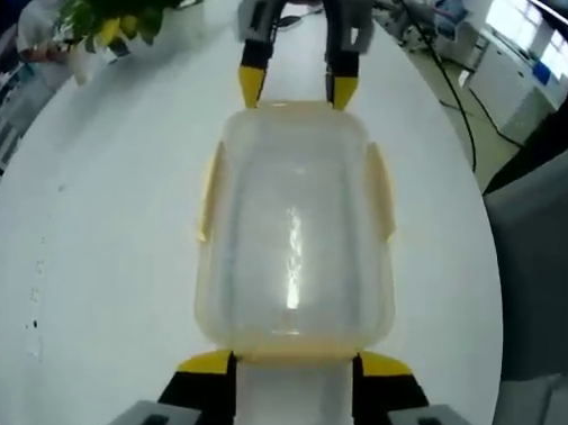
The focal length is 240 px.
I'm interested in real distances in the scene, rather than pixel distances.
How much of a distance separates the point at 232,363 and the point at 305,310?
8.5 cm

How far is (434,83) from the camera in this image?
6.248 ft

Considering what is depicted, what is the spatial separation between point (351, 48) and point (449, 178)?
193mm

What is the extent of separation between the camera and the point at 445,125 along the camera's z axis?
0.28m

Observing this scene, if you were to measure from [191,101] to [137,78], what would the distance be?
9.07 inches

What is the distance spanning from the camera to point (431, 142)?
0.867 feet

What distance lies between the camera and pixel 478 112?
174.2cm

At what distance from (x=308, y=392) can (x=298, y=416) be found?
23 mm

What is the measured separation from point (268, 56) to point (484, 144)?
7.615 ft

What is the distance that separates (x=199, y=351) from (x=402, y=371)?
157mm

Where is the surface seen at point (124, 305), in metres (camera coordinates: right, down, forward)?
(-0.155, 0.082, 0.178)

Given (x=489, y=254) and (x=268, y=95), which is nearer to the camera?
(x=489, y=254)

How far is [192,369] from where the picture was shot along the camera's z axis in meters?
0.08

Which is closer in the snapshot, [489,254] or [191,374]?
[191,374]

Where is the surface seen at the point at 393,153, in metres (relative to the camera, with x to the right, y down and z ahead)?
(0.125, -0.072, 0.251)

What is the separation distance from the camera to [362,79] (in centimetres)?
32.7

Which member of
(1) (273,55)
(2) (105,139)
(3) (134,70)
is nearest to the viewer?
(2) (105,139)

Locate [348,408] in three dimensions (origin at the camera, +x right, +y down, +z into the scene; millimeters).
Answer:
(50, 154, 136)

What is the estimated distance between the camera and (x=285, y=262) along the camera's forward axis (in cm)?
18.6

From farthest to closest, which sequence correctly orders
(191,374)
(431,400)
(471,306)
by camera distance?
(471,306) → (431,400) → (191,374)

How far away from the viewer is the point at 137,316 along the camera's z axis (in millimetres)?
173

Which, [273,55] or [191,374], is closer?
[191,374]

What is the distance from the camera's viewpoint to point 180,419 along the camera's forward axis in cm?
4.4
